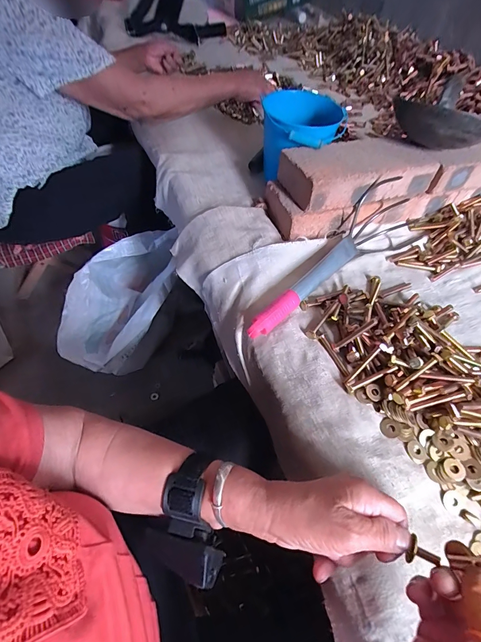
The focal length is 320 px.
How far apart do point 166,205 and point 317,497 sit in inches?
22.10

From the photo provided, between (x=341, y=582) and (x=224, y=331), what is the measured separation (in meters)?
0.313

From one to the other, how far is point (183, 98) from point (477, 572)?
0.820m

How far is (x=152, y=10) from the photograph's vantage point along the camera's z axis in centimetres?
103.7

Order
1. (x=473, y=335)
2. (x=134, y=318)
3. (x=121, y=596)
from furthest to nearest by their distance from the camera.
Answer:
(x=134, y=318), (x=473, y=335), (x=121, y=596)

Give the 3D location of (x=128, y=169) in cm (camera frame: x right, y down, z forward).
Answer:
(-25.4, -34.3, 73.5)

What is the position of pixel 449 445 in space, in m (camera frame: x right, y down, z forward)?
(0.227, 0.136, 0.352)

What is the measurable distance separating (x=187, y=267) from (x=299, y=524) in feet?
1.278

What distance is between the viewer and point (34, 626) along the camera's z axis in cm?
18.0

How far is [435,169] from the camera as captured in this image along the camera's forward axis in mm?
519

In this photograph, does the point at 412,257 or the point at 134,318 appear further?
the point at 134,318

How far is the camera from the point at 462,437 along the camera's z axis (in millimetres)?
356

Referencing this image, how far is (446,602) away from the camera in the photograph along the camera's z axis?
0.242 m

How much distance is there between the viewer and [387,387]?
37.6cm

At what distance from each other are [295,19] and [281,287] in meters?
1.347

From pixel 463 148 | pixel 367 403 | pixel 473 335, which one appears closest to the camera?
pixel 367 403

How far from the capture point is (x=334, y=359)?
0.412 meters

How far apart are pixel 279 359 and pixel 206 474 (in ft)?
0.564

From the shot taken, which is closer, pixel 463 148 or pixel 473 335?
pixel 473 335

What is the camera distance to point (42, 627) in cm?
18.4

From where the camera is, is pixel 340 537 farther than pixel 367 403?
No

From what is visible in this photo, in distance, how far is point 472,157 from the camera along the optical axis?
20.56 inches

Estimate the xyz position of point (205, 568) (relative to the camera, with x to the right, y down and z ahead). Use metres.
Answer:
(-0.028, 0.202, 0.265)
